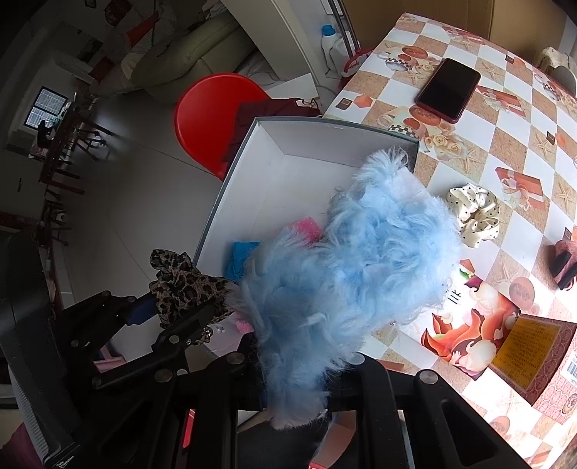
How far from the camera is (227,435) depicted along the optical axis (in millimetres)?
43

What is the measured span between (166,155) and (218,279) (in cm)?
161.9

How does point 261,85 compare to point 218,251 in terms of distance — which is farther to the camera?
point 261,85

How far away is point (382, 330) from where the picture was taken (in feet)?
0.859

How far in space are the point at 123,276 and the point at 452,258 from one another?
73.50 inches

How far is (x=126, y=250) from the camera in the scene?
1.447 meters

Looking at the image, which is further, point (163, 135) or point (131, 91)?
point (131, 91)

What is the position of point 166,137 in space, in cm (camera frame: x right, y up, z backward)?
(-90.7, 73.2, -149.8)

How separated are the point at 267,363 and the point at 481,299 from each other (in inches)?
8.71

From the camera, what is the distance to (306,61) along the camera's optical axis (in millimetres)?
903

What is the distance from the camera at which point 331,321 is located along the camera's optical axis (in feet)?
0.257

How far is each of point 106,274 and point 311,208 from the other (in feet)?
6.669

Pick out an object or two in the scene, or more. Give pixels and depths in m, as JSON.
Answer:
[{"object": "blue fluff", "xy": [349, 274], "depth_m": 0.084}]

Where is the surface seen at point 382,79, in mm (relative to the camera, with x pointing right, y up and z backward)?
(160, 277, -330)

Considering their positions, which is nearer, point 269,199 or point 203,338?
point 203,338

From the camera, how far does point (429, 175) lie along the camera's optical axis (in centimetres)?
27.7

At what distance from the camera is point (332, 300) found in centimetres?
8.1

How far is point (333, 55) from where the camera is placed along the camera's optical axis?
87.7 centimetres
